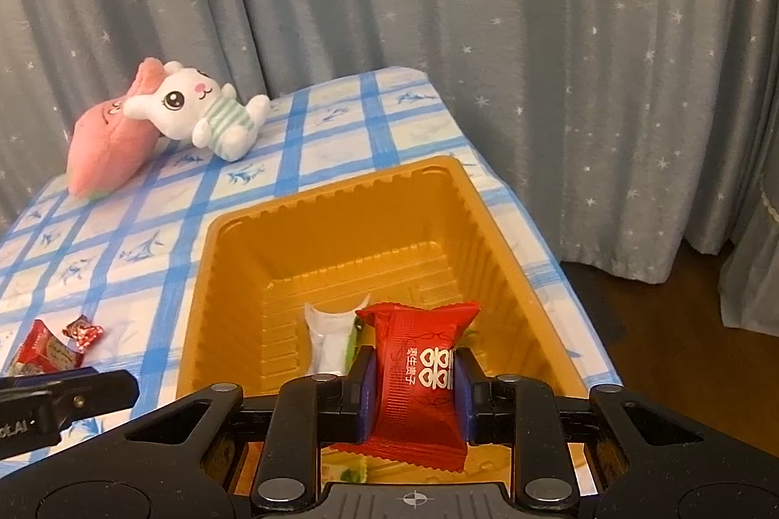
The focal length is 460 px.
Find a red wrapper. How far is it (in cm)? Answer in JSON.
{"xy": [416, 428], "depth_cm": 13.0}
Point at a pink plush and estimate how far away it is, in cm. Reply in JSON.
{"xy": [112, 145], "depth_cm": 54.0}
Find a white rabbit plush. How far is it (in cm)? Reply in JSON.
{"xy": [190, 106], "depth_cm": 52.3}
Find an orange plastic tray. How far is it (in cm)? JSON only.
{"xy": [410, 233], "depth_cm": 39.2}
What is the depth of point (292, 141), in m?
0.598
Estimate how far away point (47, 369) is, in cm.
30.8
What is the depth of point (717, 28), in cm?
74.4
